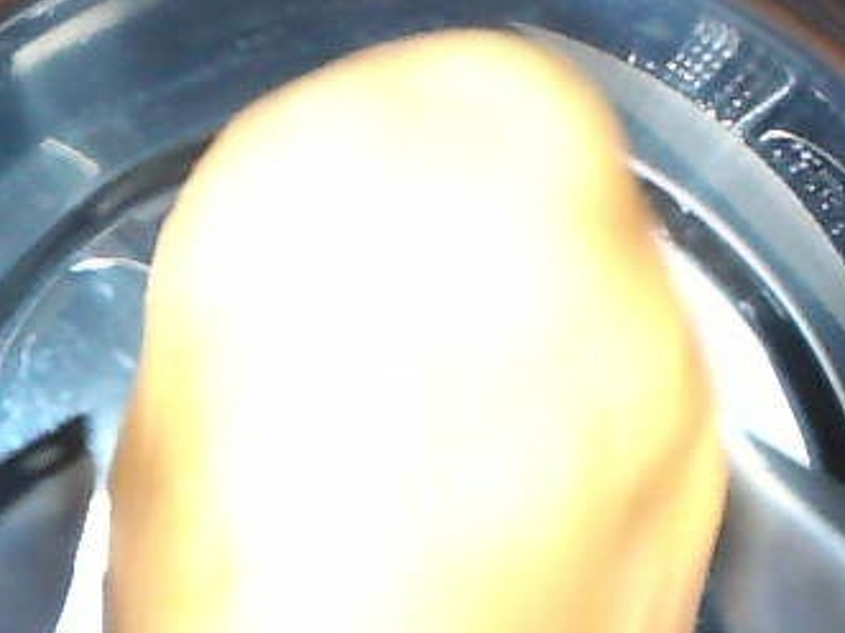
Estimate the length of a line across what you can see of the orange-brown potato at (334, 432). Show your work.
Real span ≈ 5.6 cm
Edge pixels: (121, 432), (723, 432)
Span in the image = 723 - 121 = 602 px
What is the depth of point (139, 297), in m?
0.161
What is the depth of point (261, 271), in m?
0.096
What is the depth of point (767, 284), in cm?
16.3
